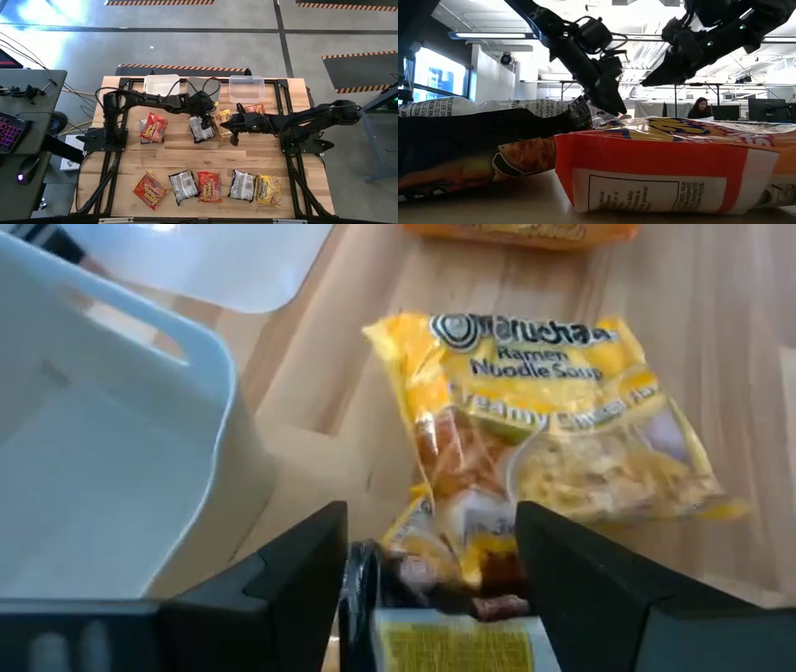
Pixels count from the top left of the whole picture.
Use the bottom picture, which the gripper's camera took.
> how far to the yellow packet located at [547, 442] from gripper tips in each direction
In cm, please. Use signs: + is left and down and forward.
-4.5, -0.7, 4.7
